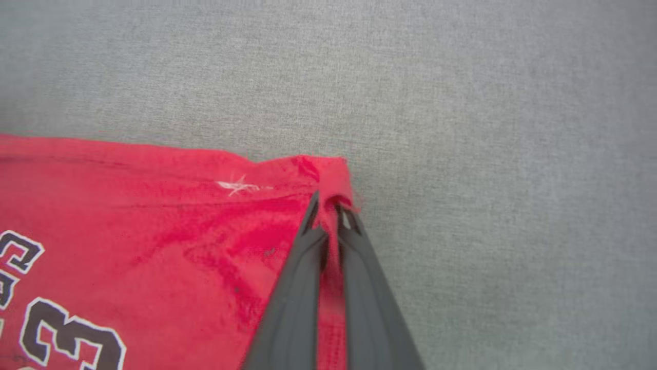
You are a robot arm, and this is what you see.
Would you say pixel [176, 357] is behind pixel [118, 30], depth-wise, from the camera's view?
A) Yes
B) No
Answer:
B
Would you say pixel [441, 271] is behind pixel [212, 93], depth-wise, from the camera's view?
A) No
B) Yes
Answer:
A
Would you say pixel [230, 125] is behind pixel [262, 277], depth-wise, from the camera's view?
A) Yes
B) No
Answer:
A
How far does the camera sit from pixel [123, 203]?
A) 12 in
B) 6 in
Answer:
B
